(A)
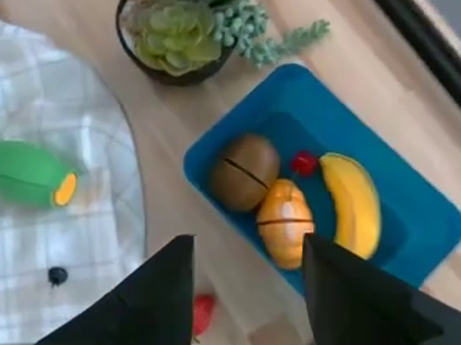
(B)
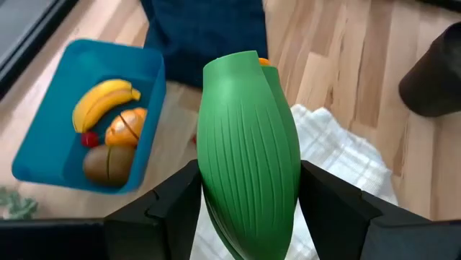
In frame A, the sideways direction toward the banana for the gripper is right.
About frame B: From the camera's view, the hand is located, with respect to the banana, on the right.
